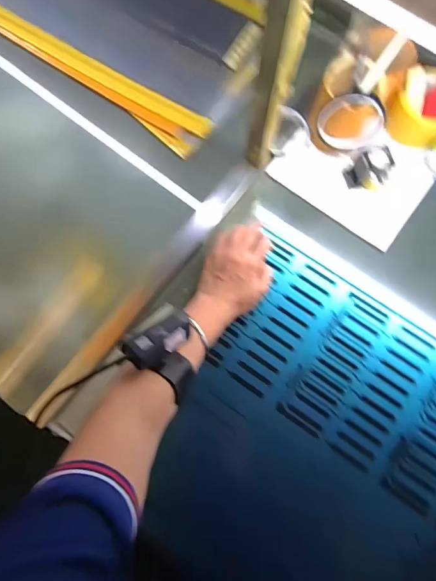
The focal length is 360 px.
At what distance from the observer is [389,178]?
56.3cm

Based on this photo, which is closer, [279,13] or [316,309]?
[279,13]

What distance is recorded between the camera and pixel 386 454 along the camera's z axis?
18.58 inches

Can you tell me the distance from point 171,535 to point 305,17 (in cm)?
71.8

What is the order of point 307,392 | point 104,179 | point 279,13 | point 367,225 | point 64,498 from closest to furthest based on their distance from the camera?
point 64,498, point 279,13, point 307,392, point 367,225, point 104,179

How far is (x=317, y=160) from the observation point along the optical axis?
0.585m

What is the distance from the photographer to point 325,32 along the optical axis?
0.674 metres

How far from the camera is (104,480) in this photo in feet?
0.824

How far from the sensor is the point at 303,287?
52.9 centimetres

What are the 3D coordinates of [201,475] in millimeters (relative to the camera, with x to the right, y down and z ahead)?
(-27, 314, 612)

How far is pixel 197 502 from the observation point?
60.1 cm

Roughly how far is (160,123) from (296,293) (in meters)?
0.347

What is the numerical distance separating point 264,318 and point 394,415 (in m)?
0.216

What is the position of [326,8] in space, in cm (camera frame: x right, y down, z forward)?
(19.0, -49.3, 64.4)

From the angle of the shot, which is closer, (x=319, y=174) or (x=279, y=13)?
(x=279, y=13)

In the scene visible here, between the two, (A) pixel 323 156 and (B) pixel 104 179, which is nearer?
(A) pixel 323 156

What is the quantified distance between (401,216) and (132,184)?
52.3cm

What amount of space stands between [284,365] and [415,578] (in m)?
0.296

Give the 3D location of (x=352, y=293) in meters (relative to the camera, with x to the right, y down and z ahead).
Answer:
(0.197, 0.004, 0.532)

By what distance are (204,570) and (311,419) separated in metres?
0.316

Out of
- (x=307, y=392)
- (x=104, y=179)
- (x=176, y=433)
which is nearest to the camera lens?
(x=307, y=392)

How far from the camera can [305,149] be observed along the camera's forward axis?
0.587 m

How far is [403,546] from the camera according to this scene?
456 mm
